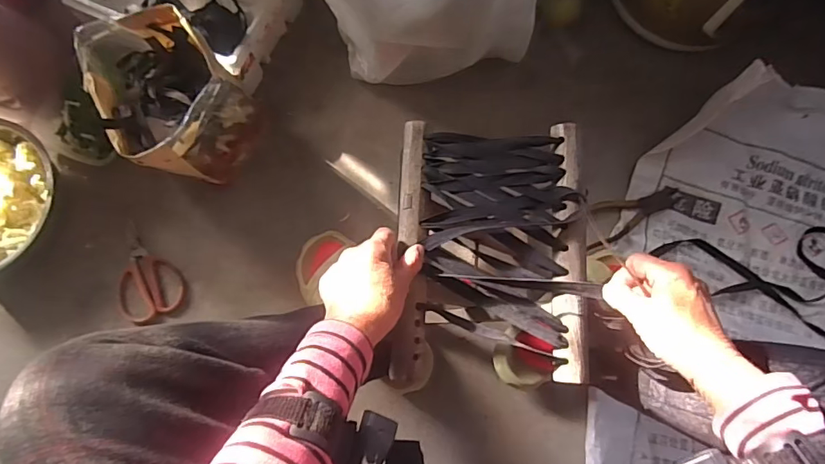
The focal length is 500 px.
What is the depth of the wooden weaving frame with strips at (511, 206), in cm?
51.5
